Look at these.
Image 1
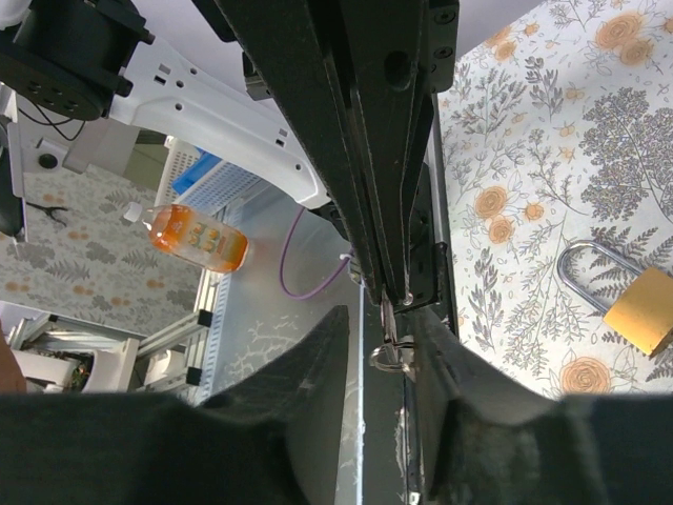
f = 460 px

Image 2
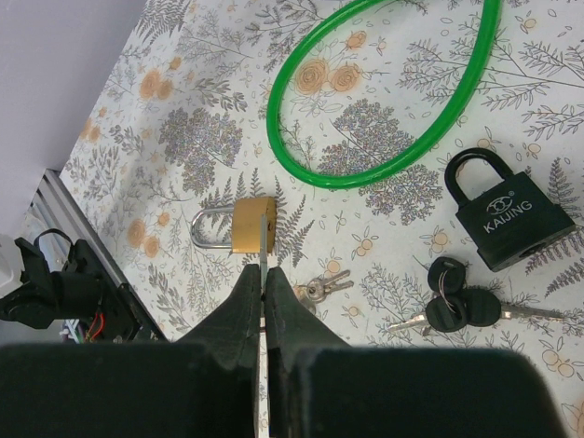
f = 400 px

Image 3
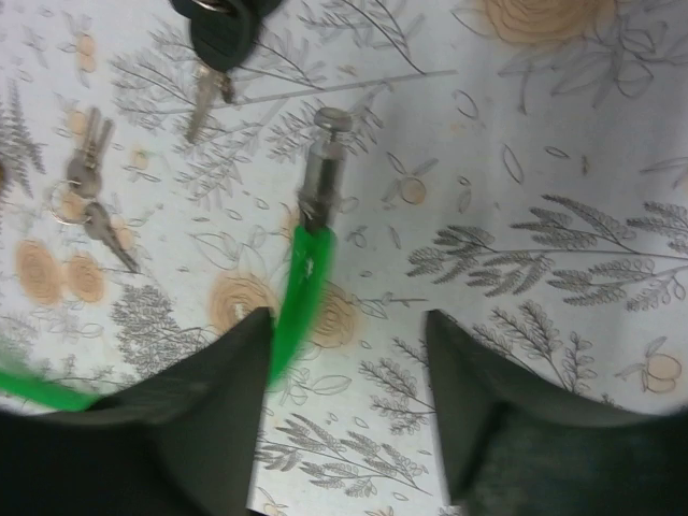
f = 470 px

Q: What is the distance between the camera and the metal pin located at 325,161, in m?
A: ~0.17 meters
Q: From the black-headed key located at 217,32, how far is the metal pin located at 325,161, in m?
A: ~0.06 meters
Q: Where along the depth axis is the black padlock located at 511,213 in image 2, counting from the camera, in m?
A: ~0.28 meters
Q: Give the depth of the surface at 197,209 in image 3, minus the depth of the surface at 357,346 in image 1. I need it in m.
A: -0.34 meters
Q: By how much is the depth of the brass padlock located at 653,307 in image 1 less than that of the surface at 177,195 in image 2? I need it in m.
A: 0.19 meters
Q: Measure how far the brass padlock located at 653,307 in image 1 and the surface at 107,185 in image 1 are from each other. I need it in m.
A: ~2.35 meters
